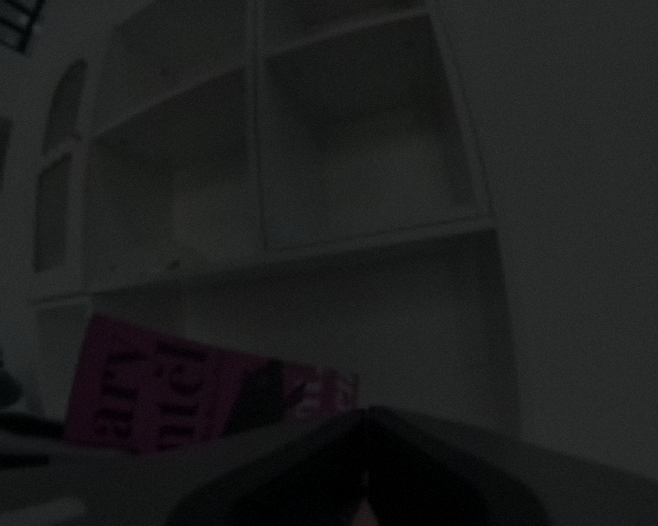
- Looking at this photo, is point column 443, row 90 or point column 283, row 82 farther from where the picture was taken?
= point column 283, row 82
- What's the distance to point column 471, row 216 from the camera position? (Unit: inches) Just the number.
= 13.0
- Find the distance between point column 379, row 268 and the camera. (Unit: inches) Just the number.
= 23.5
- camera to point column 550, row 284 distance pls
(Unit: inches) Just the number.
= 18.9
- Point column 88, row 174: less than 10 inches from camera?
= no
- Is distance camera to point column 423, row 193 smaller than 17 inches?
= no
